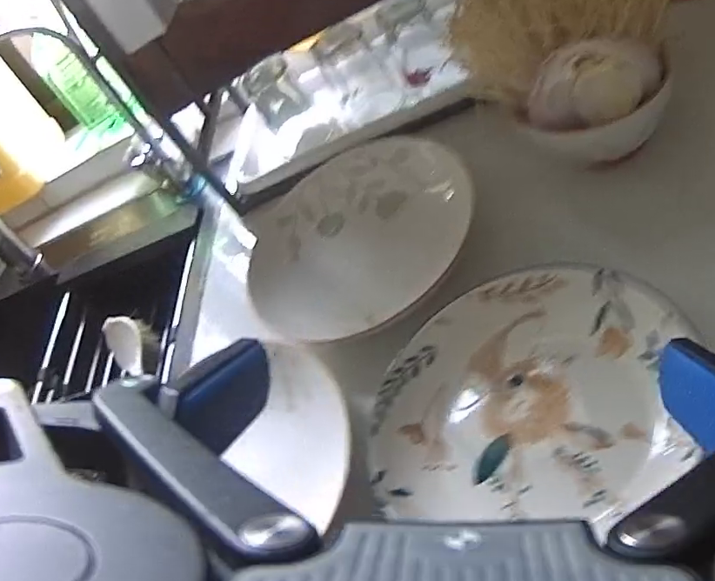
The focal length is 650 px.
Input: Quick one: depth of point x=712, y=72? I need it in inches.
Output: 16.5 in
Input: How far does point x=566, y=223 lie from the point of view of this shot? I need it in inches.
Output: 16.4 in
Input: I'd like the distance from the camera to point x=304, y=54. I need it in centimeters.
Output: 57.3 cm
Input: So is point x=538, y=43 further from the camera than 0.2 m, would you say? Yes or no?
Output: Yes
